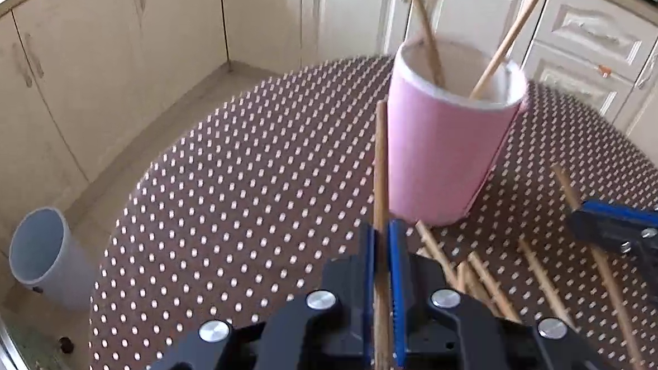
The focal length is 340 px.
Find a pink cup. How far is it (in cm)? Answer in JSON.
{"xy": [444, 138], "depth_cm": 18.5}
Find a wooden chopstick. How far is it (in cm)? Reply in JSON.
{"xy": [515, 29], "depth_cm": 20.4}
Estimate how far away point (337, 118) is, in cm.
31.2
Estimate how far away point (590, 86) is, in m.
0.980
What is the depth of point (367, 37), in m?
1.185
